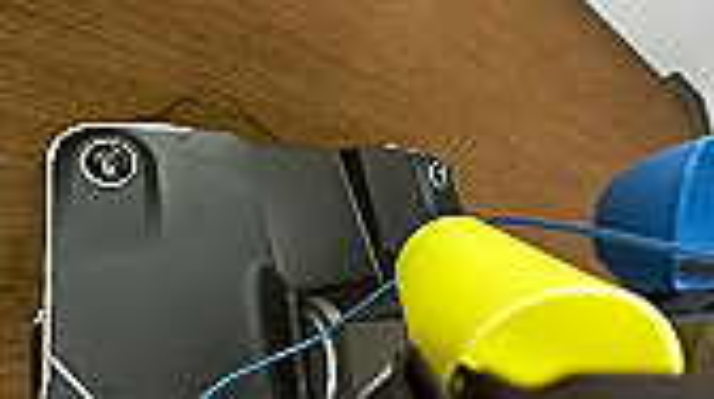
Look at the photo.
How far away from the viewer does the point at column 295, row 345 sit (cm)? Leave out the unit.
40.7
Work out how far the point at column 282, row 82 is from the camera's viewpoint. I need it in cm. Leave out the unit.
79.4
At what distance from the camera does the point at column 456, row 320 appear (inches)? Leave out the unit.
5.4
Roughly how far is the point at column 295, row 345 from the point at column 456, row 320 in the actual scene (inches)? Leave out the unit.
12.2
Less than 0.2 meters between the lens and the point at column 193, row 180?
No.
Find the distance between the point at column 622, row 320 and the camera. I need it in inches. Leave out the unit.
5.5
